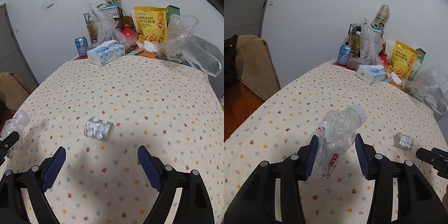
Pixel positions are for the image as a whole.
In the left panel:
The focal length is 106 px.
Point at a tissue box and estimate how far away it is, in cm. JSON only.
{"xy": [106, 52], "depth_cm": 33.6}
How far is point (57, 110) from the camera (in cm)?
25.4
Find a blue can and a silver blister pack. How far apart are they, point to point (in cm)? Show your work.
Blue can: at (81, 45), depth ≈ 45.7 cm
Silver blister pack: at (98, 128), depth ≈ 17.0 cm
Gap in the image plane ≈ 41.0 cm
Depth gap = 45.7 − 17.0 = 28.7 cm
Straight-line distance = √(gap in the image plane² + depth gap²) = √(41.0² + 28.7²) = 50.0 cm
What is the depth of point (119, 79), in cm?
29.0
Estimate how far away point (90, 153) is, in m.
0.17
